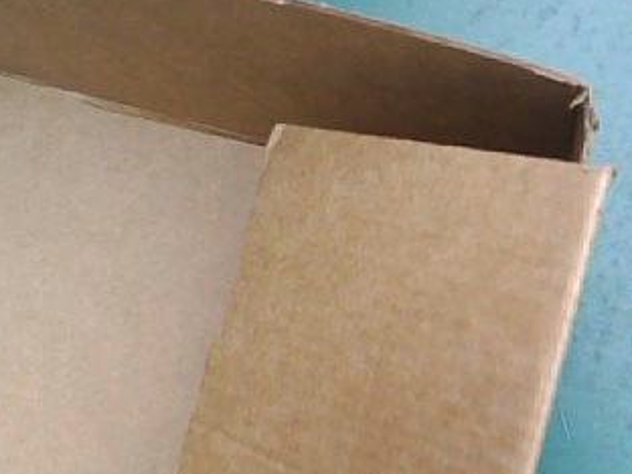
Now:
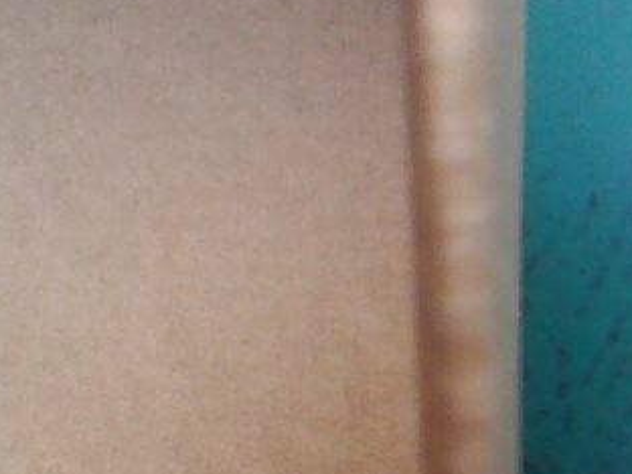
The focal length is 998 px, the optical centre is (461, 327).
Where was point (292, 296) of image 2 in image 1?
out of view
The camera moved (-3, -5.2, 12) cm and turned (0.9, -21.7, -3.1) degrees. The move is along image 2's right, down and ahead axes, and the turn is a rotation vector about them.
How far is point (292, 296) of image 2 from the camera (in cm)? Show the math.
Match in image 1: out of view, so can't triangulate
Depth by eye ≈ 16.3 cm
